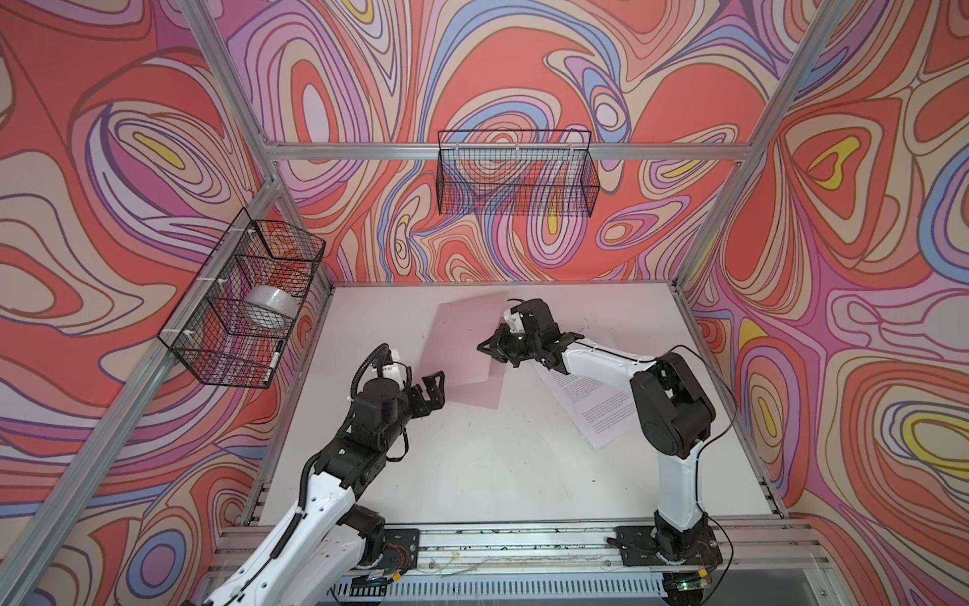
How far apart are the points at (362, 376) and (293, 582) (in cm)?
29.6
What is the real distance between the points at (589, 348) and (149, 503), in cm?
78.2
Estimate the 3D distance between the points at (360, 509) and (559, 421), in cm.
49.2
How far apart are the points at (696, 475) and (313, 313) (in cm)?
112.0
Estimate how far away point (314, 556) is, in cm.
56.6
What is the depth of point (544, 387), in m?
0.989
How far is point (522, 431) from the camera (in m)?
0.914
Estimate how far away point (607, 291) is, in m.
1.266
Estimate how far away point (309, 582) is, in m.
0.524
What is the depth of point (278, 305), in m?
0.750
